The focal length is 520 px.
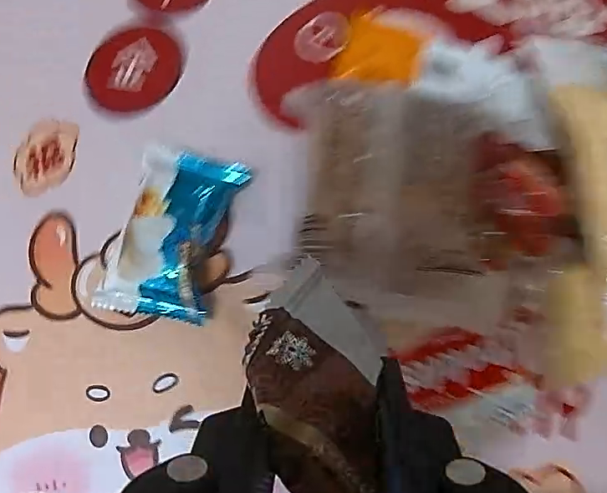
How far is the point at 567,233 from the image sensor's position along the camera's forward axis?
0.686ft

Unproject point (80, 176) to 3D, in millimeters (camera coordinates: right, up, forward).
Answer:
(-102, 32, 218)

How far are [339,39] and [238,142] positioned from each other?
8.0cm

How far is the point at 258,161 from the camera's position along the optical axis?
0.751 ft

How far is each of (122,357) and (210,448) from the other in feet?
0.406

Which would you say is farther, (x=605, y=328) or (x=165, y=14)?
(x=165, y=14)

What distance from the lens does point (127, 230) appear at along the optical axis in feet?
0.690

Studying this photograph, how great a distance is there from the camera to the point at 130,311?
0.671 ft

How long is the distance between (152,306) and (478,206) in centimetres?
14.4

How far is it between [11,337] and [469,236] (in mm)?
202

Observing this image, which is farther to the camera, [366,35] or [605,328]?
[366,35]

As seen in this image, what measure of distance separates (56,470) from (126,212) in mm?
116

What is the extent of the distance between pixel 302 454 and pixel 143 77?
0.199 m

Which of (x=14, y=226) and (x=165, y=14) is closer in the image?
(x=14, y=226)

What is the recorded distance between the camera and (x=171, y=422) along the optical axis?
0.641 feet

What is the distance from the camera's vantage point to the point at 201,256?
0.700 ft

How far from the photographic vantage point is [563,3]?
0.286 m

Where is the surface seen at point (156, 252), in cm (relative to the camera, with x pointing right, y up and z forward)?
(-6.1, -0.3, 20.7)

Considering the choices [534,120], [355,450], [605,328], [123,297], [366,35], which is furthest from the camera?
[366,35]

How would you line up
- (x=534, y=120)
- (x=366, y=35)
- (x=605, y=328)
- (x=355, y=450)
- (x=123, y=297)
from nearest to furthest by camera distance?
(x=355, y=450)
(x=605, y=328)
(x=123, y=297)
(x=534, y=120)
(x=366, y=35)

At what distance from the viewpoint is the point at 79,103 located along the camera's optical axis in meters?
0.227

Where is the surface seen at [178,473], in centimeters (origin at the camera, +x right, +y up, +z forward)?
(-2.1, -3.8, 7.9)

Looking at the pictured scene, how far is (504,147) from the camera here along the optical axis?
22.4cm
